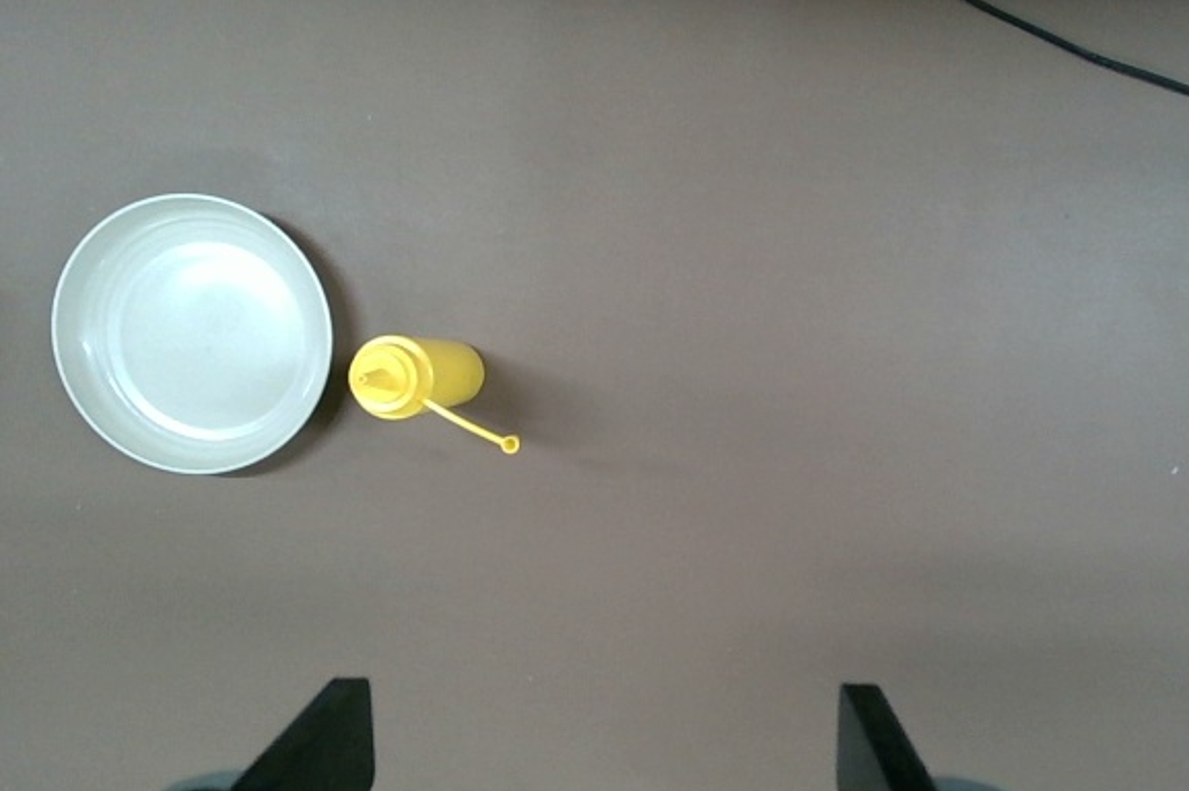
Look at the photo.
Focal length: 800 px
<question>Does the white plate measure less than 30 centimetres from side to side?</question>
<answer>Yes.</answer>
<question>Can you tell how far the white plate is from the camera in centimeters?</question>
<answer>58.0 centimetres.</answer>
